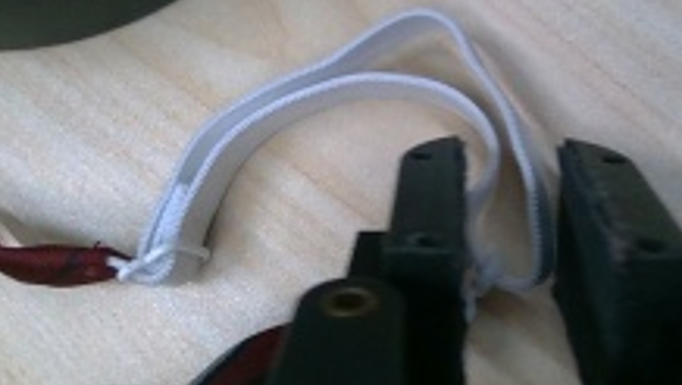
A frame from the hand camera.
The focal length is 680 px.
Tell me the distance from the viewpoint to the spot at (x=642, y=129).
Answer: I'd say 109 mm.
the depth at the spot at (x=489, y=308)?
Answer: I'd estimate 112 mm.
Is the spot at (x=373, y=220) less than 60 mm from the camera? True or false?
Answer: False.
